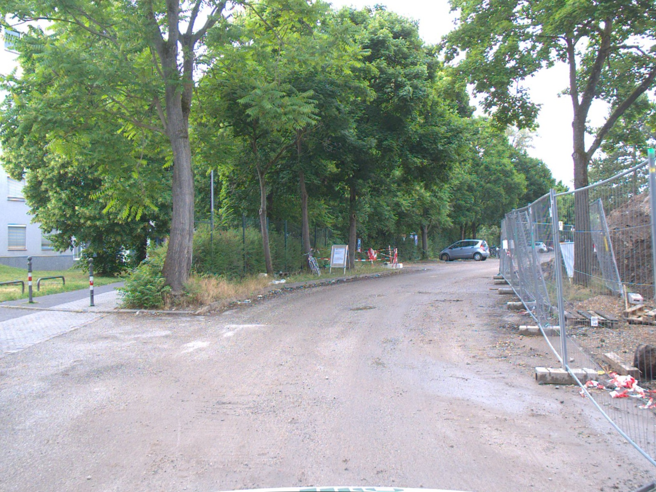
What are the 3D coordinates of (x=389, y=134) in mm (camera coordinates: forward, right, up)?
(25400, 2364, 4065)

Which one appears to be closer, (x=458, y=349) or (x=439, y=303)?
(x=458, y=349)

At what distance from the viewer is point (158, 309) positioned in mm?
13848

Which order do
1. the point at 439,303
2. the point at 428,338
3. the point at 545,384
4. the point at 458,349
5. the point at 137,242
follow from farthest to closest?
the point at 137,242 > the point at 439,303 > the point at 428,338 > the point at 458,349 > the point at 545,384

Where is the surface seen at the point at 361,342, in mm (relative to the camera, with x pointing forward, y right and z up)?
(10165, 506, -1404)

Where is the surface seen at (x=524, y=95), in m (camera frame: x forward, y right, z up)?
(18.53, 5.48, 4.01)

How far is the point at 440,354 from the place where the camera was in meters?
9.00

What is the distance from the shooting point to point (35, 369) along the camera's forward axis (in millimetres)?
8045

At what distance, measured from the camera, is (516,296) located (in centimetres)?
1633

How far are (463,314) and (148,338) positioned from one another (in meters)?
6.21

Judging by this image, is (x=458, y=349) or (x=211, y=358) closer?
(x=211, y=358)

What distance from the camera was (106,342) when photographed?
33.4ft

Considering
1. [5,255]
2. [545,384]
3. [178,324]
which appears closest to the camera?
[545,384]

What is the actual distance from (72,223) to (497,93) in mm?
18924

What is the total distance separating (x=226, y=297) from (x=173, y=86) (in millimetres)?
4634

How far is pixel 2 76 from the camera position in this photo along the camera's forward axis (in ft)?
48.5

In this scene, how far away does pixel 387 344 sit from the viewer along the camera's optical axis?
9935mm

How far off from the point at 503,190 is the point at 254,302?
178ft

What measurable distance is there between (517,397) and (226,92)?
1191cm

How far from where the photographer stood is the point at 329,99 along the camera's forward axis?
1848cm

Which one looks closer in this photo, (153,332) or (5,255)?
(153,332)

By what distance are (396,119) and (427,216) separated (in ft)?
86.9

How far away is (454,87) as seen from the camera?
1505 cm
